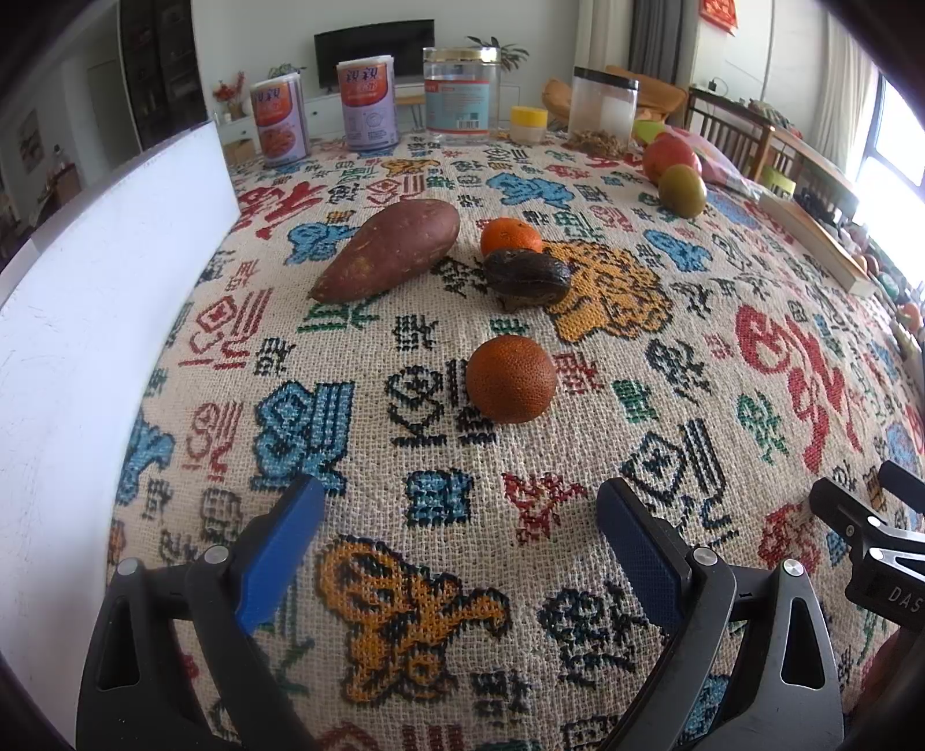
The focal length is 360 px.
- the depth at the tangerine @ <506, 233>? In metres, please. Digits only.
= 0.173
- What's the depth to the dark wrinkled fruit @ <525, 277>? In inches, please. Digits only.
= 5.8
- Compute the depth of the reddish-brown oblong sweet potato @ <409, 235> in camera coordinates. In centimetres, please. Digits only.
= 16.0
